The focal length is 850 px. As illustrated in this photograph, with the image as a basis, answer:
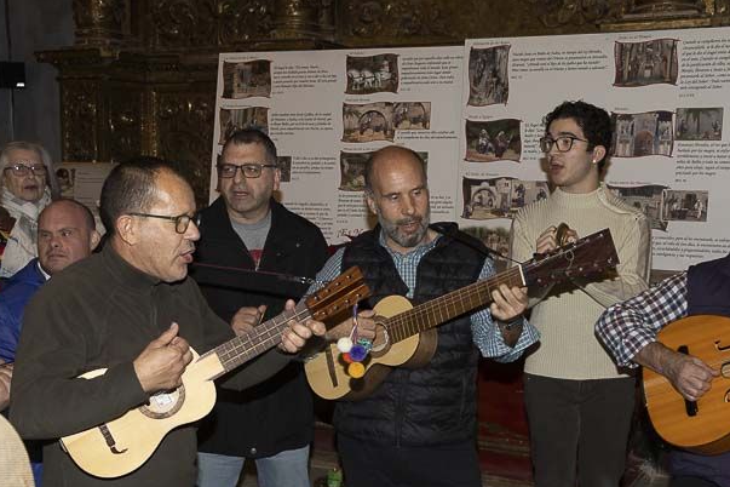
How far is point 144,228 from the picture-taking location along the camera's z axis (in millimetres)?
2393

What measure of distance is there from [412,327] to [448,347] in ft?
0.48

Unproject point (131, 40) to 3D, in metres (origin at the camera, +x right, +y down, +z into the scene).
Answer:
(-2.00, -1.73, 7.45)

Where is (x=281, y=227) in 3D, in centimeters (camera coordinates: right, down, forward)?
(-35, -6, 356)

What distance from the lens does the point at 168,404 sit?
237 centimetres

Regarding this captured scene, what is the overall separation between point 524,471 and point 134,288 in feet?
11.2

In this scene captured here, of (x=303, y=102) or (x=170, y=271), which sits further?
(x=303, y=102)

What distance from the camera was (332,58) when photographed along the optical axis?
5.95 meters

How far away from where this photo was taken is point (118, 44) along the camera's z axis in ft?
24.2

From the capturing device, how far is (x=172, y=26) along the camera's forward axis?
7364 mm

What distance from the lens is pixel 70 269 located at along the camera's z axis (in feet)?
7.87

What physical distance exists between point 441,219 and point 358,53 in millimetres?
1256

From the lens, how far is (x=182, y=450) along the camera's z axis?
2.41m

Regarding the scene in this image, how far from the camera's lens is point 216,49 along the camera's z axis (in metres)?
7.09

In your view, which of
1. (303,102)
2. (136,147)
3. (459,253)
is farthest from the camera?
(136,147)

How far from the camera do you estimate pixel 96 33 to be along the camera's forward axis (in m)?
7.33

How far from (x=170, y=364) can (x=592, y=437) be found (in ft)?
6.29

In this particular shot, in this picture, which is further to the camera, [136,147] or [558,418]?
[136,147]

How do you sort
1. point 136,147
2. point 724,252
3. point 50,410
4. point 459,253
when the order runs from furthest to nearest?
1. point 136,147
2. point 724,252
3. point 459,253
4. point 50,410

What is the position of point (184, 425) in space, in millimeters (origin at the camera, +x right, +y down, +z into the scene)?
(-516, 524, 2435)

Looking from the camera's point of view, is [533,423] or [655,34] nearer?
[533,423]

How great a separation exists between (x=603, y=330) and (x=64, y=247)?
2.02 meters

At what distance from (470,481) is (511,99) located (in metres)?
3.15
